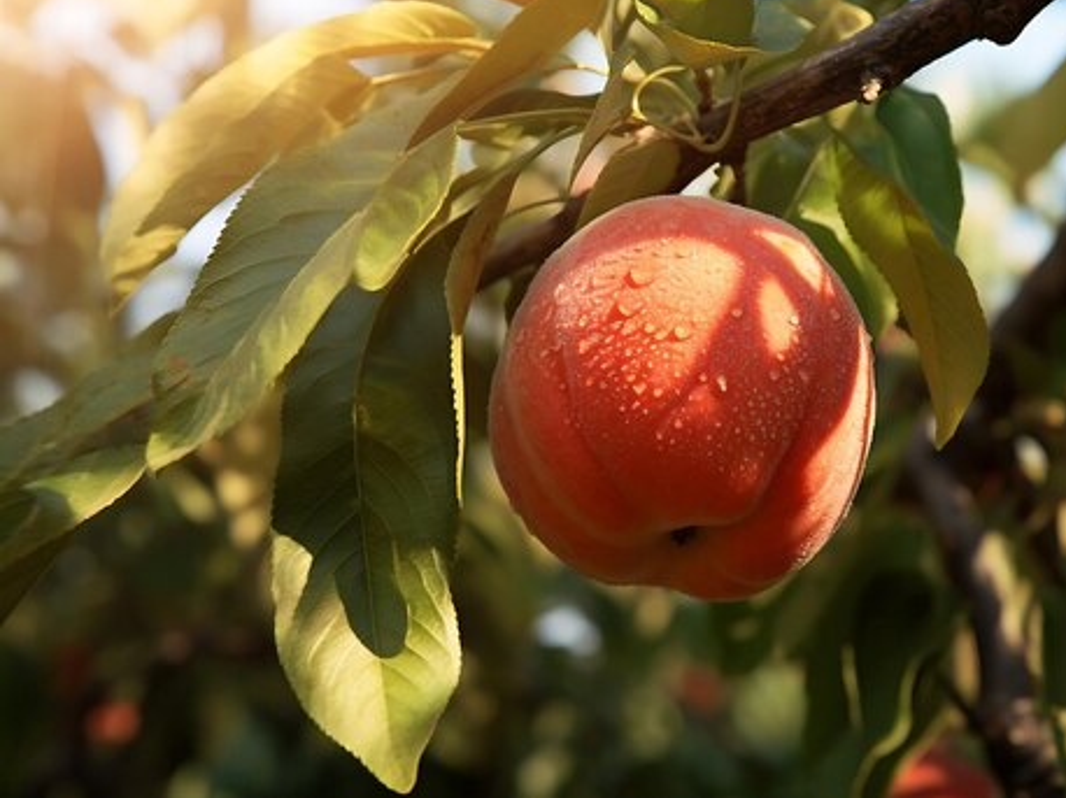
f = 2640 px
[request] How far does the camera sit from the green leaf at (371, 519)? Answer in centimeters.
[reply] I'd estimate 51 cm.
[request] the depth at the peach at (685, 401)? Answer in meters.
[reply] Roughly 0.48 m.
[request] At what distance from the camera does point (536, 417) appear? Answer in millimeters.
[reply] 490 mm or so.
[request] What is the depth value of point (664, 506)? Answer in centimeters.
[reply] Maybe 48 cm.
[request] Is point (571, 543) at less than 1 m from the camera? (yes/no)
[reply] Yes.
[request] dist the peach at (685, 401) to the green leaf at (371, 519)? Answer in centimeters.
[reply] About 7 cm, straight-line.
